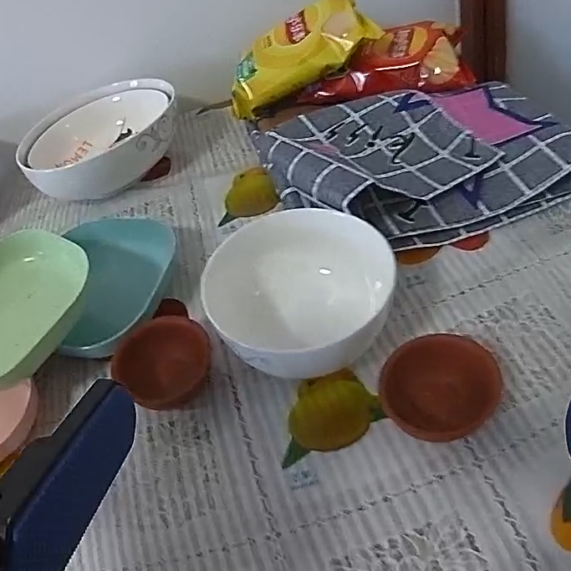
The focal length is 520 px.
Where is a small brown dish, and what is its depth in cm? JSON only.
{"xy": [439, 385], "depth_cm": 30.4}
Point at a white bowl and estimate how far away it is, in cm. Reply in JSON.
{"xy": [295, 291], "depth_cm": 36.1}
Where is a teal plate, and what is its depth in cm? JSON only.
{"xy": [128, 253], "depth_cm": 42.7}
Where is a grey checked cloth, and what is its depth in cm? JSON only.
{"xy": [425, 166], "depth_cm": 44.2}
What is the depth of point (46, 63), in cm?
54.7
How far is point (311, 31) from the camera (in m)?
0.53
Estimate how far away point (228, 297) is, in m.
0.33
